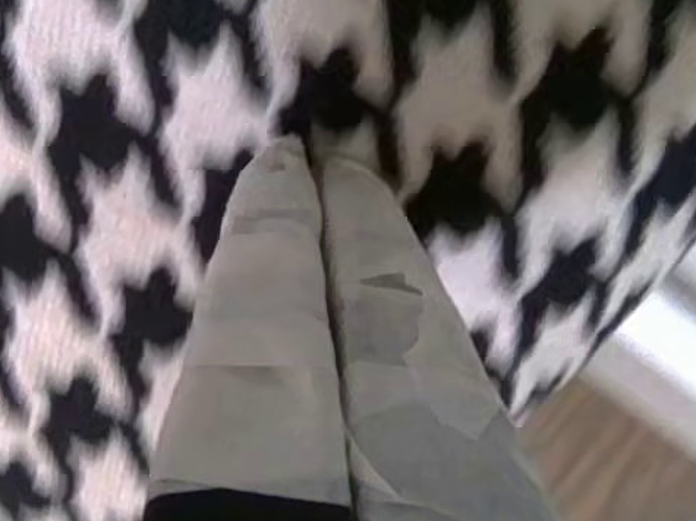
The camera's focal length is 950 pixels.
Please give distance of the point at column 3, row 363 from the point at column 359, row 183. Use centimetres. 5.5 cm
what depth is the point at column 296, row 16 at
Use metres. 0.104 m
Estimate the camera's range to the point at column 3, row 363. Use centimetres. 12.5 cm
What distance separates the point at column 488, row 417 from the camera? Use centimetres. 8.8 cm
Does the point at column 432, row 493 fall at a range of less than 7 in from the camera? yes
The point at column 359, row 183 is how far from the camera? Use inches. 4.4 in
